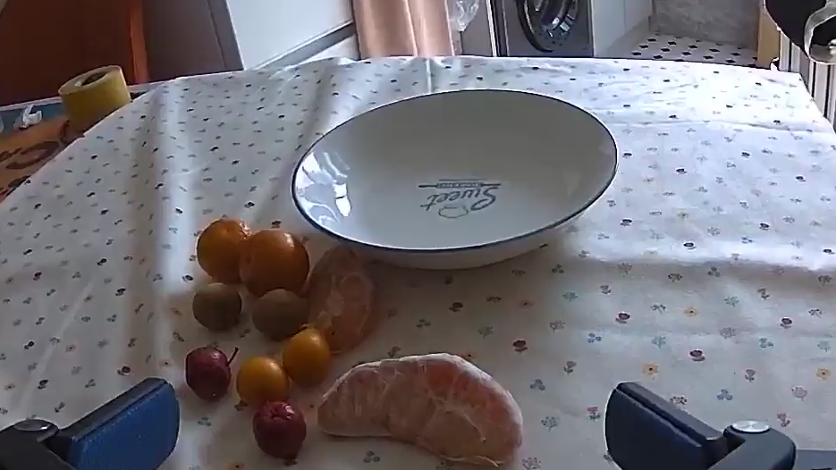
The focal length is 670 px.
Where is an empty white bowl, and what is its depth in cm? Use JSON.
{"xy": [453, 176], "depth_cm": 46.6}
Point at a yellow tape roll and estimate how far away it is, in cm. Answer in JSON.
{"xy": [93, 94], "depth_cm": 70.1}
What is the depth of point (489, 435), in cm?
26.9
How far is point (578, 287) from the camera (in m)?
0.36
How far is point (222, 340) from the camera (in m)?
0.37
